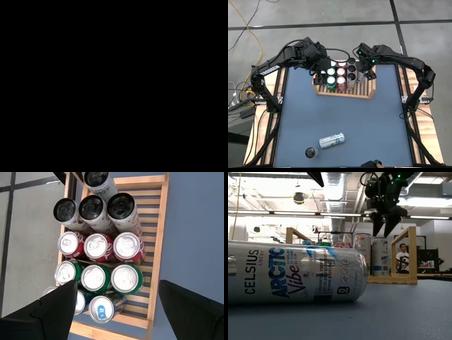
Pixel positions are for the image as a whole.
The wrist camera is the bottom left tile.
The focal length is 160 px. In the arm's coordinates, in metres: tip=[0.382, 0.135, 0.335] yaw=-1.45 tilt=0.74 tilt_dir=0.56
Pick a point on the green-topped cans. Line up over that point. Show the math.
Green-topped cans: pixel (95, 277)
Where the gripper would land: (153, 302)
Gap right in the picture ~ -0.100 m
Gap up in the picture ~ 0.047 m
Picture right, in the arm's axes = (cos(yaw), sin(yaw)) = (cos(-1.45), sin(-1.45)) = (0.121, -0.993)
Picture up, in the arm's axes = (-sin(yaw), cos(yaw)) = (0.993, 0.121)
Move = gap right * picture right + gap up * picture up = -0.100 * (0.121, -0.993) + 0.047 * (0.993, 0.121) = (0.035, 0.105) m
Target = tip + move = (0.382, 0.135) + (0.035, 0.105) = (0.417, 0.240) m
Length of the move = sqrt(0.035**2 + 0.105**2) = 0.111 m
Already lined up (within 0.02 m)? 0.111 >= 0.02, so no
